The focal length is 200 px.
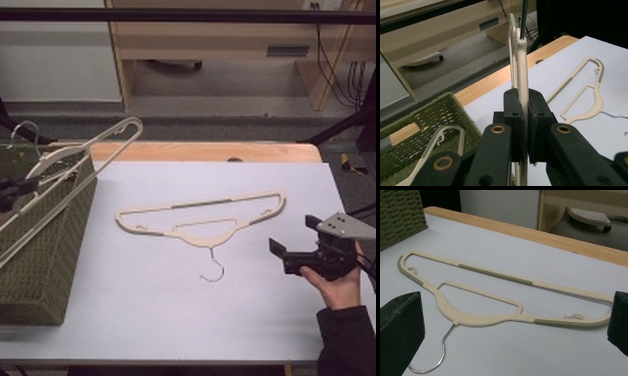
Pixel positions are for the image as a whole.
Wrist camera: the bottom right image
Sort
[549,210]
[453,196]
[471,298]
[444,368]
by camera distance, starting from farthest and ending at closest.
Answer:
[453,196] → [549,210] → [471,298] → [444,368]

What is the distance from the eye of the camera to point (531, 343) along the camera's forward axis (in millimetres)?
254

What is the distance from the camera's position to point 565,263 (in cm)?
38.2

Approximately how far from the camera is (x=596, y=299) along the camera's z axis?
30.8cm

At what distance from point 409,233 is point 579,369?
0.464m

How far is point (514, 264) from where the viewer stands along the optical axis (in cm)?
38.6

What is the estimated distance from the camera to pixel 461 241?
0.462m

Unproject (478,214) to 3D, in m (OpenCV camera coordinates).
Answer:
(-0.236, -0.626, 1.815)

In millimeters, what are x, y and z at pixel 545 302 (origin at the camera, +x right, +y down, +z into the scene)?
(63, 30, 309)

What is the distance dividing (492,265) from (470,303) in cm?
10.4

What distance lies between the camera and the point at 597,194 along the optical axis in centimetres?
126.6

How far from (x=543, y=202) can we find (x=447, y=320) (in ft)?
4.574

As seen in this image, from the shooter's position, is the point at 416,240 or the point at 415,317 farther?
the point at 416,240

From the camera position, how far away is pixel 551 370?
8.90 inches

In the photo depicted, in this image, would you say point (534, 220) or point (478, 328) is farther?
point (534, 220)

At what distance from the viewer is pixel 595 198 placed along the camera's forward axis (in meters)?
1.283

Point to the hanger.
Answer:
(505, 309)

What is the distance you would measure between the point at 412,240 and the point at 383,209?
0.087 meters
